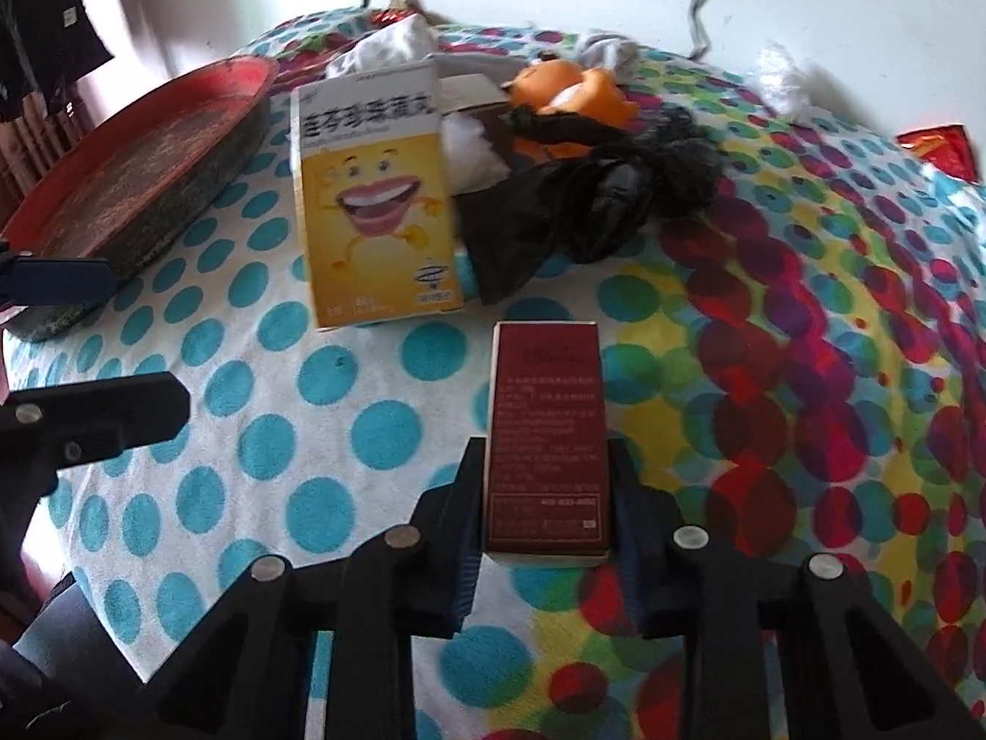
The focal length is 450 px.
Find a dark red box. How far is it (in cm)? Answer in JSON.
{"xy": [546, 508], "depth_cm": 9.2}
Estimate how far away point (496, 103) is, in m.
0.186
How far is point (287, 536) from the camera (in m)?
0.114
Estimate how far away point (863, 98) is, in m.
0.290
